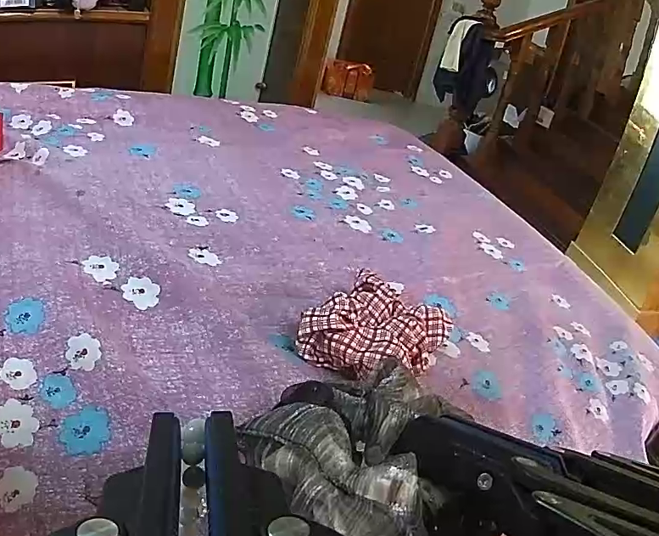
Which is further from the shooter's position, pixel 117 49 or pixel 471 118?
pixel 471 118

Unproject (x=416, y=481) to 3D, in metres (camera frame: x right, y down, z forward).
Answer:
(0.028, 0.061, 0.144)

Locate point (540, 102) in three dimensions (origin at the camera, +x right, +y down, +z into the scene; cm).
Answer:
(145.7, -107.6, 316.5)

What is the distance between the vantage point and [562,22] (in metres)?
2.642

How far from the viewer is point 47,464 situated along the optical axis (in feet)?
0.580

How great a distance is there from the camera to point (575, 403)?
1.088 feet

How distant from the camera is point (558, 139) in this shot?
2.972 metres

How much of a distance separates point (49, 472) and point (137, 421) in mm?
47

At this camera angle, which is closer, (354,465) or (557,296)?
(354,465)

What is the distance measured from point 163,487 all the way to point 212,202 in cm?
34.4

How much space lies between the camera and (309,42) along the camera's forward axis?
2.680 feet

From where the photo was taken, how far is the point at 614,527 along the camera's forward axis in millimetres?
96

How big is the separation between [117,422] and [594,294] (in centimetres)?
47.6

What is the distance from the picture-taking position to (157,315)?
0.904 feet

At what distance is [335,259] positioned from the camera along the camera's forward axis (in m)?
0.389

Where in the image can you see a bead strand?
[192, 477]

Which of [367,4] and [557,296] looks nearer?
[557,296]

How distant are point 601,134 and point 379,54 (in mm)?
2336
